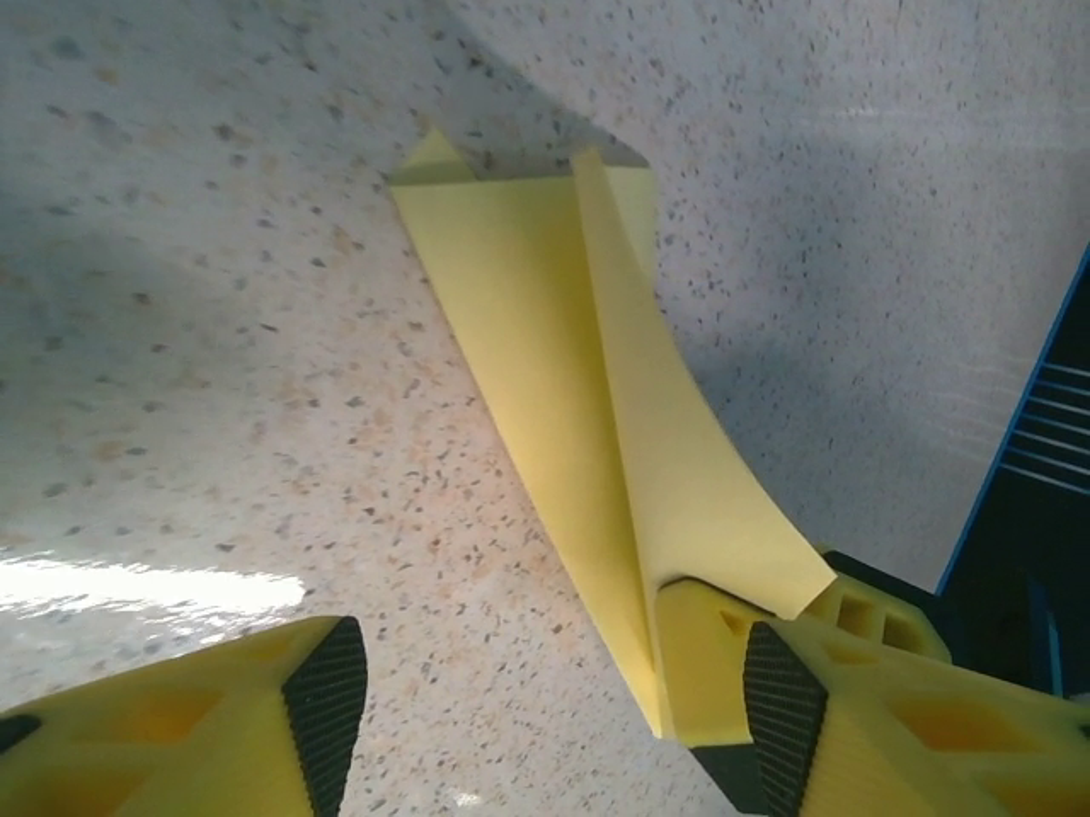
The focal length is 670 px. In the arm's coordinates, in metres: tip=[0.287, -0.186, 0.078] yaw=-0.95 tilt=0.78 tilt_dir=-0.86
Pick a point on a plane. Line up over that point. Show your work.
Plane: at (596, 409)
Spot straight below the gripper: (324, 477)
Error right in the picture ≈ 0.071 m
Error up in the picture ≈ -0.003 m
Picture right, in the arm's axes = (cos(yaw), sin(yaw)) = (cos(-0.95), sin(-0.95)) = (0.582, -0.813)
Picture up, in the arm's axes = (-sin(yaw), cos(yaw)) = (0.813, 0.582)
Move = error right × picture right + error up × picture up = 0.071 × (0.582, -0.813) + (-0.003) × (0.813, 0.582) = (0.039, -0.059) m
New position = tip + move = (0.287, -0.186) + (0.039, -0.059) = (0.326, -0.245) m
Length of the move = √(0.039² + (-0.059)²) = 0.071 m
Already lined up (within 0.02 m)? 0.071 ≥ 0.02, so no
